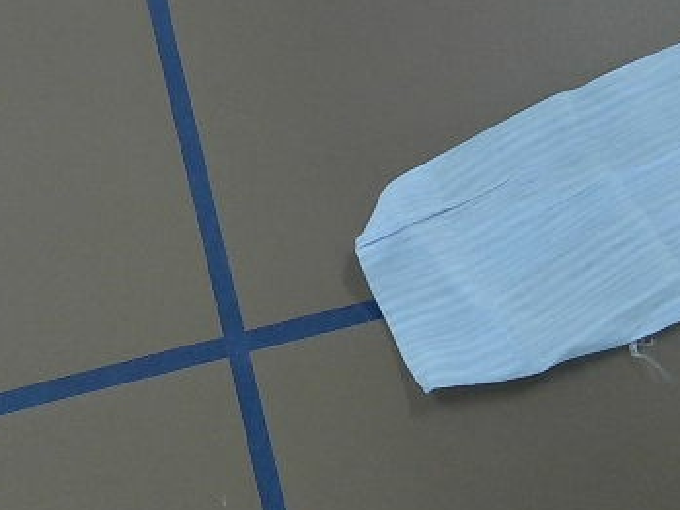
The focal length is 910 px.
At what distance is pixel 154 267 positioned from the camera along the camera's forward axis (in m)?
0.426

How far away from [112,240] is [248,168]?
0.241ft

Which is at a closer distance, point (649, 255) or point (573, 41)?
point (649, 255)

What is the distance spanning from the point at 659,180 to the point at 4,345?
0.318 metres

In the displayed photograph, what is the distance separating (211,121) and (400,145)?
9.4 cm

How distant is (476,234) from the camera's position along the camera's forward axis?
1.411 feet

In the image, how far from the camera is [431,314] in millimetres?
419

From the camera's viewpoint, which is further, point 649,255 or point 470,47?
point 470,47

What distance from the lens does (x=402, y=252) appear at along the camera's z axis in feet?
1.390

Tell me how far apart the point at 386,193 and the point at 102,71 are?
155 mm

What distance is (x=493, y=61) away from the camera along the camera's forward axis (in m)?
0.453

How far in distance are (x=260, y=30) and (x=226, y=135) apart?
5.8 centimetres

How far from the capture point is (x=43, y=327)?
0.419 metres

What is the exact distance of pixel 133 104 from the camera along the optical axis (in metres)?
0.445

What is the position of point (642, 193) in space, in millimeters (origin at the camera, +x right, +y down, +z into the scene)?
(144, -29, 436)

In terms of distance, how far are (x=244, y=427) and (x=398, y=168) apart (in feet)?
0.468

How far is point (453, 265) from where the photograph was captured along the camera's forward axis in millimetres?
423

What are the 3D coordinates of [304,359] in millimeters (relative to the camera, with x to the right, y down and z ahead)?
(-16, 48, 418)

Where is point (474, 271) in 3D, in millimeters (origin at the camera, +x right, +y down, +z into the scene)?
(63, 8, 424)

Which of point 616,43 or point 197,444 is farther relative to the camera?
point 616,43

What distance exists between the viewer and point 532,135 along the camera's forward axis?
1.450 ft
